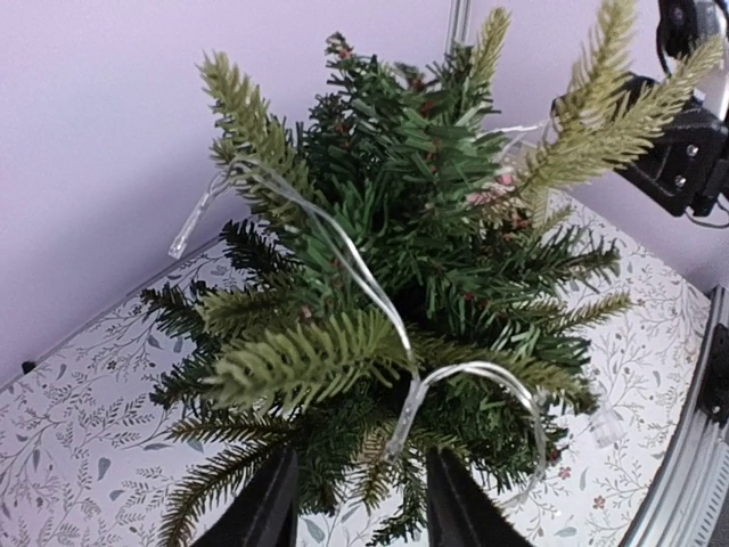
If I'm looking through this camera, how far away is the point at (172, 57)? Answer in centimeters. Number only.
39.0

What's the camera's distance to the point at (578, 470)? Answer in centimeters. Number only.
37.5

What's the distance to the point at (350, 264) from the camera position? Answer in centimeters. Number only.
11.0

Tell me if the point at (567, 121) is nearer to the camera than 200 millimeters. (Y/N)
Y.

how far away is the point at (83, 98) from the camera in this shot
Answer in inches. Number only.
13.3

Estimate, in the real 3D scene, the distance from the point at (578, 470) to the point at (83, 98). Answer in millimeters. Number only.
726

